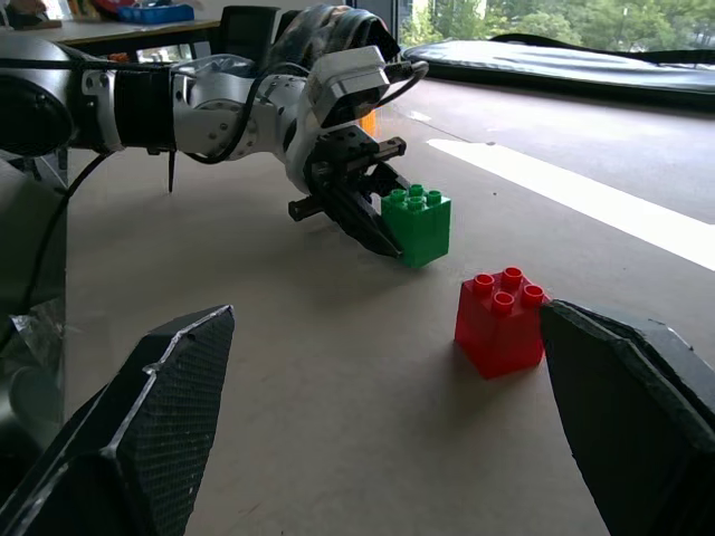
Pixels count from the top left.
In this image, which is closer: pixel (486,169) or pixel (657,356)? Answer: pixel (657,356)
Seen from the camera, which is farther off, pixel (703,162) or pixel (470,380)? Answer: pixel (703,162)
Out of pixel (344,431) and pixel (362,365), which one is the farther away? Answer: pixel (362,365)
